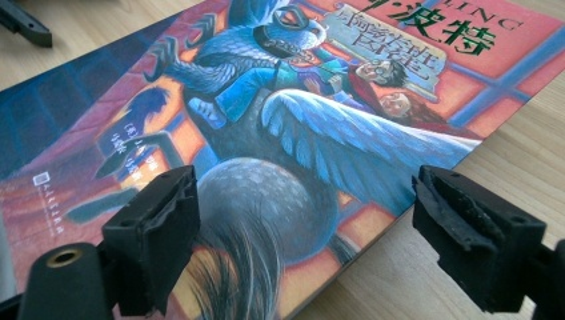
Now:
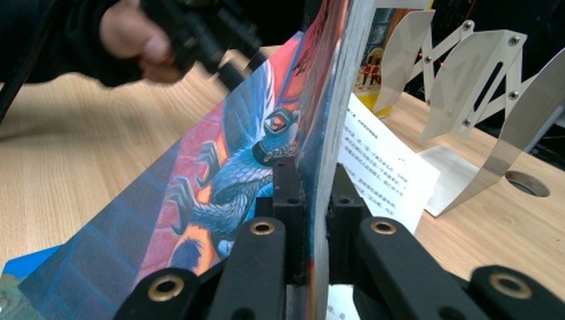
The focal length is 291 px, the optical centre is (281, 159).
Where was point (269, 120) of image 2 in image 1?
moved
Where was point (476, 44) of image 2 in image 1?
out of view
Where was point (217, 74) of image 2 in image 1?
out of view
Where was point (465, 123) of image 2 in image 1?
out of view
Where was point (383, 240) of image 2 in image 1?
on the gripper
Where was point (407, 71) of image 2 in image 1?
out of view
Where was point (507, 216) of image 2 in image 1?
out of view
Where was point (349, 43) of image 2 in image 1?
out of view
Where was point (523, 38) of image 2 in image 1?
out of view
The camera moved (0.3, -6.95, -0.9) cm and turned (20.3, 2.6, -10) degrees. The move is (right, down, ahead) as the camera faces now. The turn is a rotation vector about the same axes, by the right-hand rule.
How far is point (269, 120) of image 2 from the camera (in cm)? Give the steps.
Same point in image 1: it moved, so can't triangulate
Estimated depth ≈ 16.4 cm
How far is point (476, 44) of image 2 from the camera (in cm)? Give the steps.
Same point in image 1: out of view, so can't triangulate
Estimated depth ≈ 33.4 cm
